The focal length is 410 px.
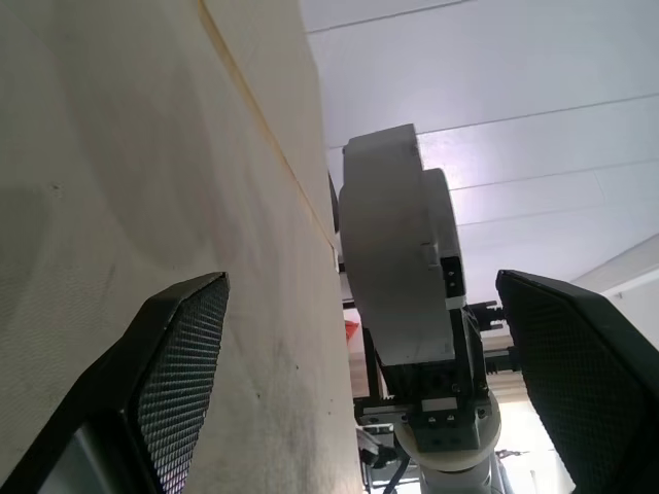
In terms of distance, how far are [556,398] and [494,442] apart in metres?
0.183

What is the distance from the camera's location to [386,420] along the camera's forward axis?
223 millimetres

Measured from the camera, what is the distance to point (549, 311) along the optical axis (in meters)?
0.079

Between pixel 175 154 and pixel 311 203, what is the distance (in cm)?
31.8

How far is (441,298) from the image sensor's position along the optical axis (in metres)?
0.119

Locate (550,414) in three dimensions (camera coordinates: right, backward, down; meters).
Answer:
(0.046, -0.081, 0.034)

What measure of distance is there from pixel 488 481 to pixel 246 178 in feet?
0.820

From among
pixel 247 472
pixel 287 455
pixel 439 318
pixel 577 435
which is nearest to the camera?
pixel 577 435

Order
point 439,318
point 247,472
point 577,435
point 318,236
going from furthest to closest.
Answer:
1. point 318,236
2. point 247,472
3. point 439,318
4. point 577,435

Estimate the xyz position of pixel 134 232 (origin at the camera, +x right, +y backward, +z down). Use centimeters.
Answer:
(-6.4, -13.3, -0.5)

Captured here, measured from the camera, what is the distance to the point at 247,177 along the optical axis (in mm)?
254

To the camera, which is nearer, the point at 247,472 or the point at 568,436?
the point at 568,436

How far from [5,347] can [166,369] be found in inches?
1.74

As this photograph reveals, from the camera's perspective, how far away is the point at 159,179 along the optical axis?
0.151m

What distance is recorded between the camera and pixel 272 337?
0.263 meters

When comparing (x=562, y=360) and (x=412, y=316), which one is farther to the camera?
(x=412, y=316)

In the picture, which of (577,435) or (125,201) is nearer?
(577,435)

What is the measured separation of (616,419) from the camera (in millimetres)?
61

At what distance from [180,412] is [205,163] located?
14.5 centimetres

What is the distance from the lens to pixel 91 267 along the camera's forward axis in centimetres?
11.1

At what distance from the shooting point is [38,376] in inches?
3.55

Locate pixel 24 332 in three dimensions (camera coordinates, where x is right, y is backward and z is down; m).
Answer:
(-0.068, -0.088, 0.019)

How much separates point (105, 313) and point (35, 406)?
0.104 ft
